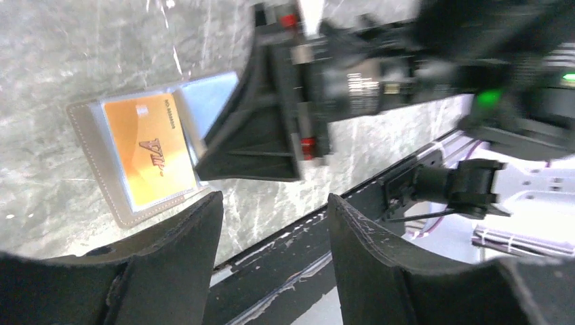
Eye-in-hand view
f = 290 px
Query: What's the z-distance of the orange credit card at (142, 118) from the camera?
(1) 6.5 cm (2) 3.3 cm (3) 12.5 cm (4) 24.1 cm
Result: (4)
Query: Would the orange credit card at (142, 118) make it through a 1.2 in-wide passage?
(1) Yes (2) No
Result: (2)
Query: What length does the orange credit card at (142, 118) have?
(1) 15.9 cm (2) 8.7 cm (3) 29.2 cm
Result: (2)
